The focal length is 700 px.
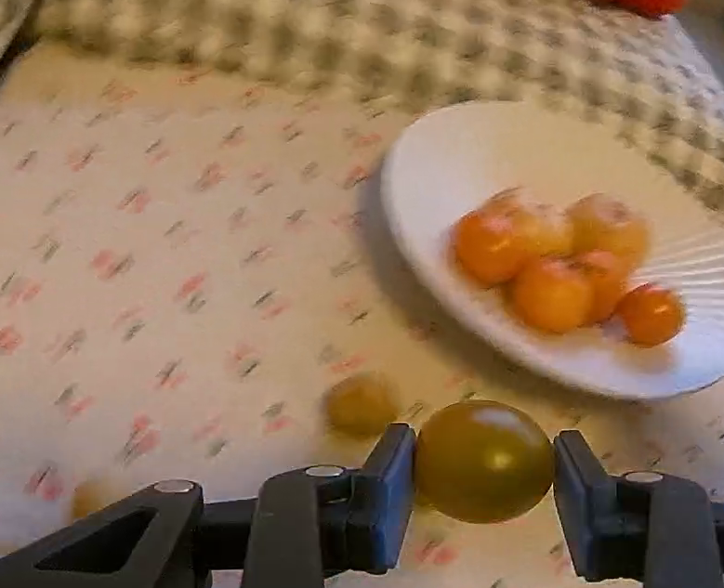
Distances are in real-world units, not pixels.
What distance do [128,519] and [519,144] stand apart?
358 mm

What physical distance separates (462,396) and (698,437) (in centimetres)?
13.7

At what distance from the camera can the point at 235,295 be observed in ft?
1.05

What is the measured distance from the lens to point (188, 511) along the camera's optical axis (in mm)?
93

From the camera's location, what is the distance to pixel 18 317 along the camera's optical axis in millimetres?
280

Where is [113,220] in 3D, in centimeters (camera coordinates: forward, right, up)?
(32.9, -12.4, 3.5)

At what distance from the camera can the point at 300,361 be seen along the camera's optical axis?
0.30m

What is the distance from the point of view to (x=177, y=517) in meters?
0.09

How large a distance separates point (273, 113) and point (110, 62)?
0.12 m

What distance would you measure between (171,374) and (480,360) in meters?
0.14

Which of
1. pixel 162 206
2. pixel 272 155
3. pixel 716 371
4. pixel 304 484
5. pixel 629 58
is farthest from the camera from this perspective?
pixel 629 58

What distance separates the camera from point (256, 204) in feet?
1.18

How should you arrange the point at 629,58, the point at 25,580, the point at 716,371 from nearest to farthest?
the point at 25,580, the point at 716,371, the point at 629,58

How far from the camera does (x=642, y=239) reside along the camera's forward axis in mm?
354

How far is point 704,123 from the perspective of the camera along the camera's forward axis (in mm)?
467

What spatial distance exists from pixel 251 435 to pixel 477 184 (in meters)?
0.19

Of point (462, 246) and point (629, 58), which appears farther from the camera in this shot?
point (629, 58)

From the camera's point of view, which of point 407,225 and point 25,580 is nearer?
point 25,580

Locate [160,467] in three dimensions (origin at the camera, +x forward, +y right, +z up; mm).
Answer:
(255, -80, -66)

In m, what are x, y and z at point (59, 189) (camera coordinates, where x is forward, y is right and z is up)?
(0.332, -0.159, 0.052)

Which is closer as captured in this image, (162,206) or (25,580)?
(25,580)

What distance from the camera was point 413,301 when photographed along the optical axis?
344 millimetres

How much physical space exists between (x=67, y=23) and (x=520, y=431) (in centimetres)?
38.7
